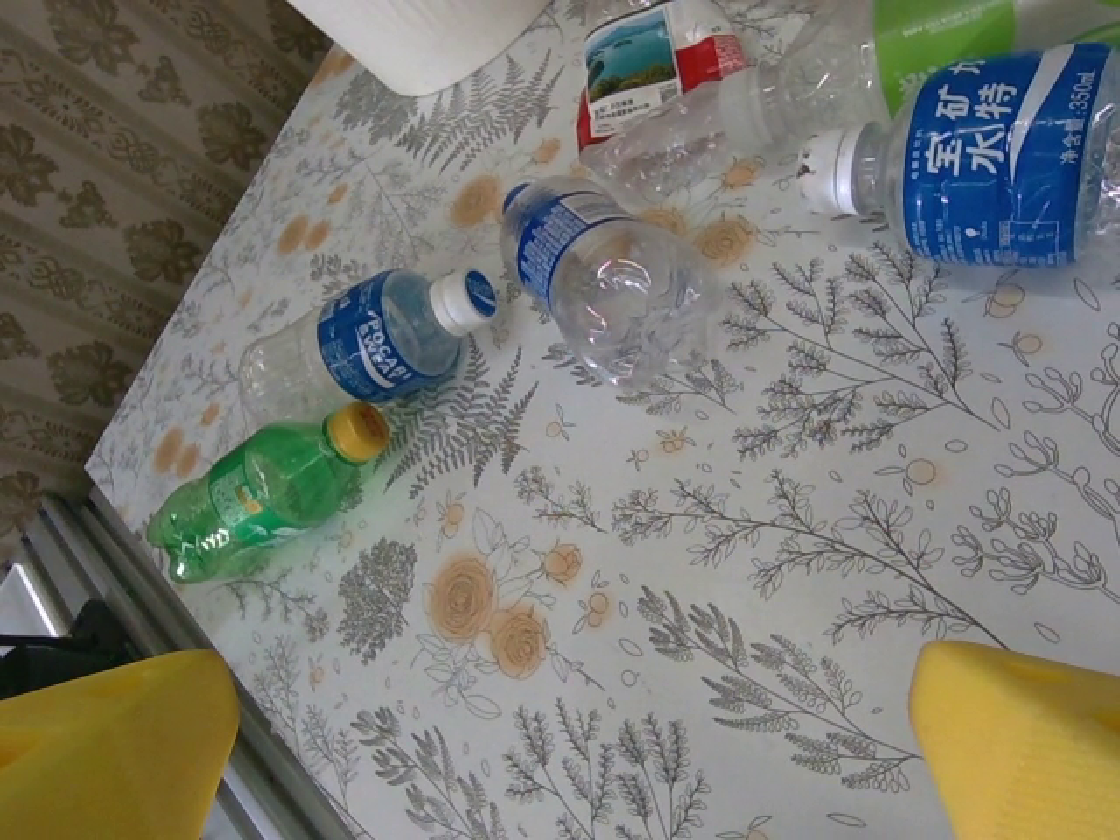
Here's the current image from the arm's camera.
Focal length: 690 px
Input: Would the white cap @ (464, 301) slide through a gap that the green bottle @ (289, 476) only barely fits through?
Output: yes
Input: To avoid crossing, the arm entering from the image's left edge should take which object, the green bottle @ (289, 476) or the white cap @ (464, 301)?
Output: the green bottle
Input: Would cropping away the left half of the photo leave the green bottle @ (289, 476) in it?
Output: no
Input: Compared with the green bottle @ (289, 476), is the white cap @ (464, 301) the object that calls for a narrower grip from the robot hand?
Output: yes
